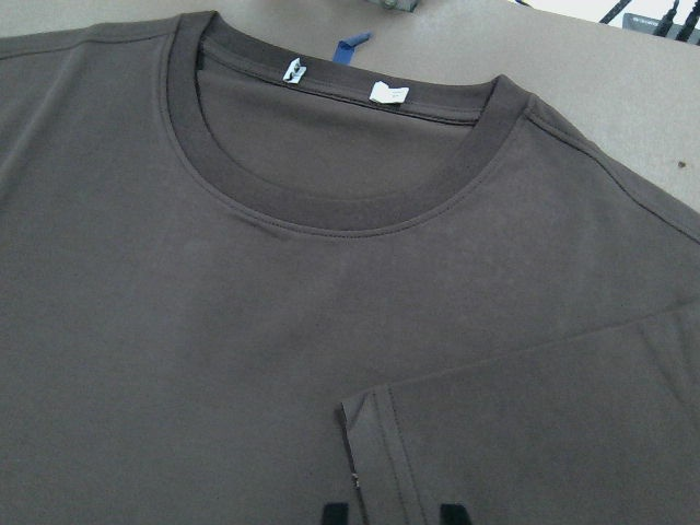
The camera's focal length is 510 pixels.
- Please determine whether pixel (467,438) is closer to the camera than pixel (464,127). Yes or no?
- yes
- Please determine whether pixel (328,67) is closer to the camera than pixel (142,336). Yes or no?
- no
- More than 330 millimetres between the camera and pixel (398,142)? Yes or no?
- no
